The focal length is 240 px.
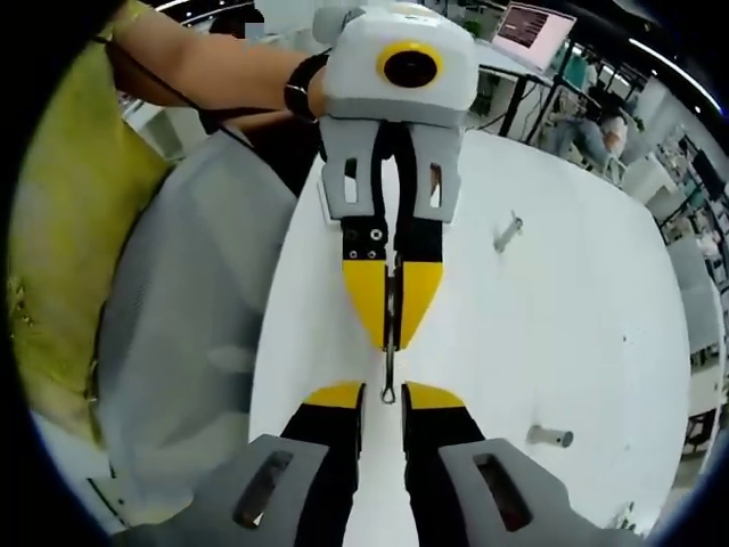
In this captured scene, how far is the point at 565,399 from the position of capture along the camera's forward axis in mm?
217

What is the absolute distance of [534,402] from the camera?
0.221 m

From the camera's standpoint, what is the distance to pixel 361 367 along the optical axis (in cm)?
24.4

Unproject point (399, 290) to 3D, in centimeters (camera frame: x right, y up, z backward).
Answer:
(1.2, -0.6, -12.1)

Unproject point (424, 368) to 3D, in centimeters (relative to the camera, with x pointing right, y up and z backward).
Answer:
(5.3, -9.7, -24.4)

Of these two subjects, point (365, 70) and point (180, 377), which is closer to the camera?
point (365, 70)

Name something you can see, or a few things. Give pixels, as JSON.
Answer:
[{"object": "cotter pin", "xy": [390, 367]}]

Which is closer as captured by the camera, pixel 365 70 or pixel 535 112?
pixel 365 70

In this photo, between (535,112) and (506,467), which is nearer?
(506,467)

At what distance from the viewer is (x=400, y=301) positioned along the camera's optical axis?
12.0 centimetres

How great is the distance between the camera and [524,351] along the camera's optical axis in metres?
0.250

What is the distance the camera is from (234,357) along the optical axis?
245 mm

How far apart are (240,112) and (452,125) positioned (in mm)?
839

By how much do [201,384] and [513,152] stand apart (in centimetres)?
68.1

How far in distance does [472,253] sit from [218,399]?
36.7cm

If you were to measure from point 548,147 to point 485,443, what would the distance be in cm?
231.5

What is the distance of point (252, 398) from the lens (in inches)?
8.77

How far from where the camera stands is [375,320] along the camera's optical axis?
4.60 inches
